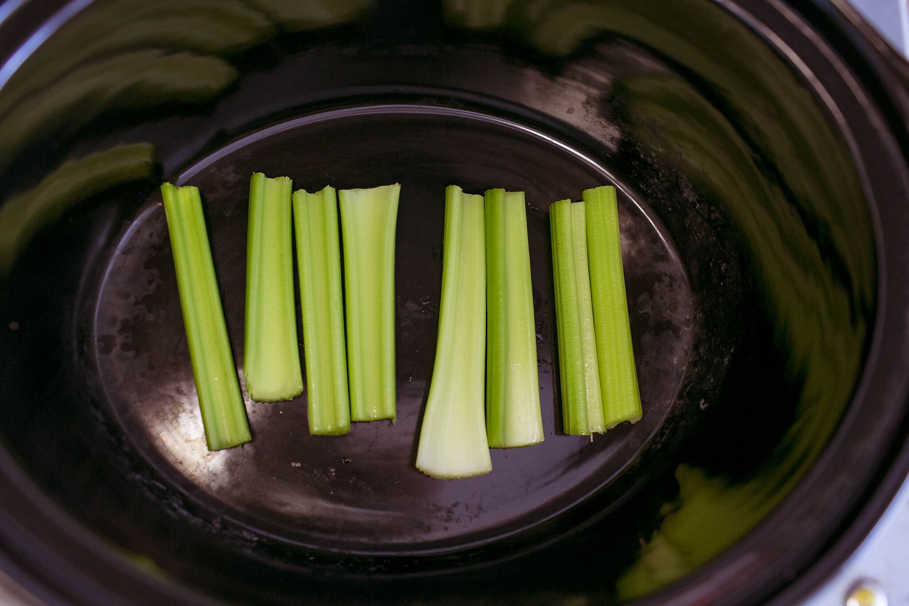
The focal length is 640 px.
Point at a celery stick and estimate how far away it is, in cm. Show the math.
Location: (460, 352)
Opposite edges: (452, 477), (465, 193)
Size in the image = sqrt((465 - 452)^2 + (477 - 193)^2) = 284 px
True size ≈ 11.2 cm
Distance from the camera = focal length * true size / size in the image = 640 * 11.2 / 284 = 25.2 cm
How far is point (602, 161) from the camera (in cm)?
28.7
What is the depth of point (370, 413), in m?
0.253
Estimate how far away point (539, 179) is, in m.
0.284
